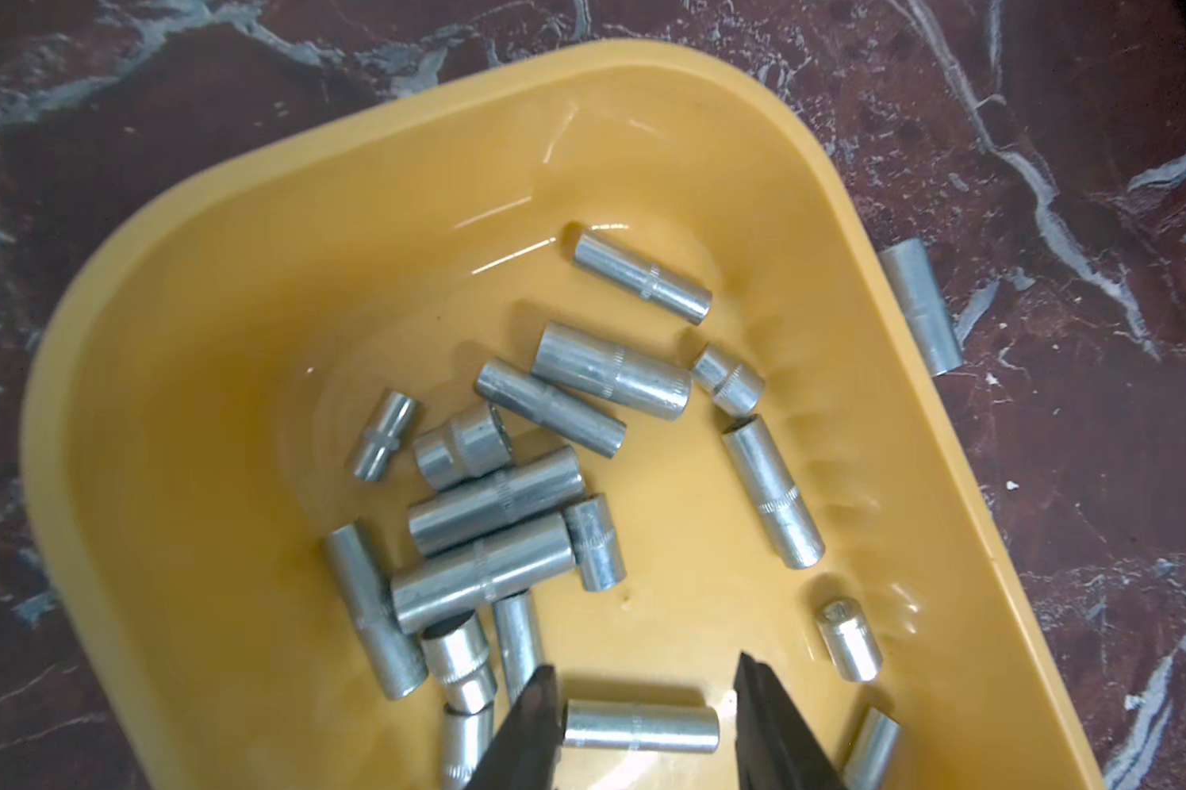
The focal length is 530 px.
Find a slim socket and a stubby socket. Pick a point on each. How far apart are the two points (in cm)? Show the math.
Slim socket: at (505, 496), depth: about 14.9 cm
Stubby socket: at (469, 447), depth: about 14.4 cm
Difference in the image plane: about 1.6 cm
Depth difference = 14.9 - 14.4 = 0.5 cm
Total distance = sqrt(difference in the image plane^2 + depth difference^2) = sqrt(1.6^2 + 0.5^2) = 1.7 cm
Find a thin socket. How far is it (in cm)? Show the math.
Position in the image: (749, 440)
Edges: (738, 421), (809, 566)
Apparent span = sqrt((809 - 738)^2 + (566 - 421)^2) = 161 px
True span: about 5.0 cm
Depth = focal length * true span / apparent span = 530 * 5.0 / 161 = 16.5 cm
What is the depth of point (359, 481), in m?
0.15
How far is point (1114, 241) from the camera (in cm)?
24.0
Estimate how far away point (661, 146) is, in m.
0.14
